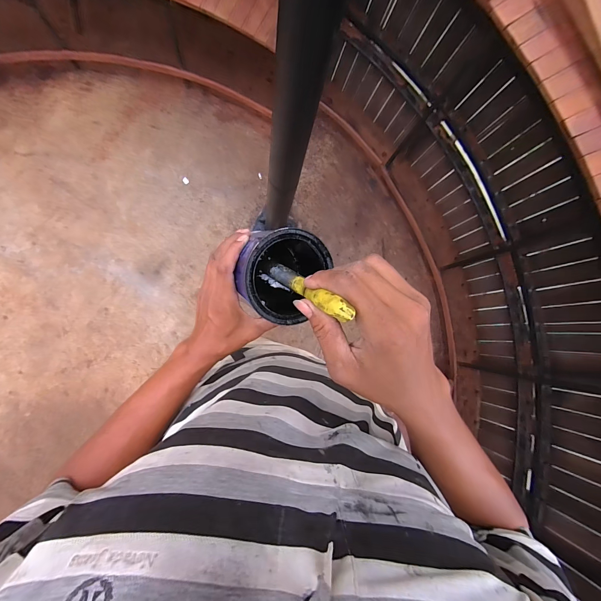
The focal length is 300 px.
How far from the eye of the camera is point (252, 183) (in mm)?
1488

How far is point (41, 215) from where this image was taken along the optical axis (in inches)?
51.97

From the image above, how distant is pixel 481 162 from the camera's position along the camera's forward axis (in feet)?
4.519

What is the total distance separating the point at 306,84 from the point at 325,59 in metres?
0.050

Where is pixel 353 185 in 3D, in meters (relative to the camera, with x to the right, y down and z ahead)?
(0.279, -0.603, 1.564)

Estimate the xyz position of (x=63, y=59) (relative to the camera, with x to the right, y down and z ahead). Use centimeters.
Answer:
(-108.4, -110.2, 136.5)

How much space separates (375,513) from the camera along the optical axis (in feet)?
0.632

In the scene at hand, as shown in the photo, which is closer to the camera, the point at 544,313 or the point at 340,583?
the point at 340,583

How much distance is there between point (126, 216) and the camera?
1.394 metres

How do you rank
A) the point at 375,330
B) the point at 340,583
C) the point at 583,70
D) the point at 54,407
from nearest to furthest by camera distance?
the point at 340,583, the point at 375,330, the point at 583,70, the point at 54,407

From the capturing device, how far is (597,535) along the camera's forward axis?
3.474 feet

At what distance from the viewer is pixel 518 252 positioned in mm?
1401

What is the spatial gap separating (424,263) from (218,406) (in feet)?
5.041

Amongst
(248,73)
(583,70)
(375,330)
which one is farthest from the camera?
(248,73)

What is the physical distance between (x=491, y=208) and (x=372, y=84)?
34.05 inches

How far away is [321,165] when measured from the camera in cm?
160.3

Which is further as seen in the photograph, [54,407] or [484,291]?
[484,291]

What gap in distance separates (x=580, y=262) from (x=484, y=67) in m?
0.869

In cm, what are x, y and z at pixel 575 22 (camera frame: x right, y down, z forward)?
(70.9, -71.6, 76.8)

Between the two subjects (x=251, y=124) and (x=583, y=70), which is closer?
(x=583, y=70)

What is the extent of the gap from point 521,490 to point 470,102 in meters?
1.712

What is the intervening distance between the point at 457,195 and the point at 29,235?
2.022 metres

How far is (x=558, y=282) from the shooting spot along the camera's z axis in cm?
128.7
